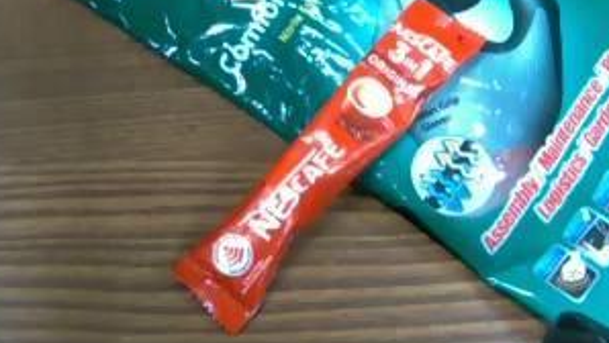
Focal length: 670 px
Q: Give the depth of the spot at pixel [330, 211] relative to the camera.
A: 28.1 cm
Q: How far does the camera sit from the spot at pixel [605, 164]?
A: 27.5 cm
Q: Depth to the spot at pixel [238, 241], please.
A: 25.0 cm
